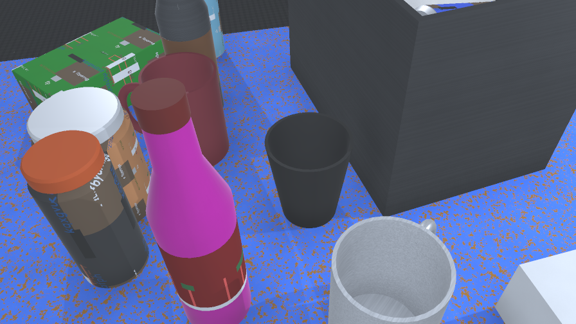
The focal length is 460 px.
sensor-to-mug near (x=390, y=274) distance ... 384 millimeters
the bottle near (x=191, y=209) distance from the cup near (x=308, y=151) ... 209 millimeters
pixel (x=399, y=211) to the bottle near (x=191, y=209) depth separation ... 187 millimeters
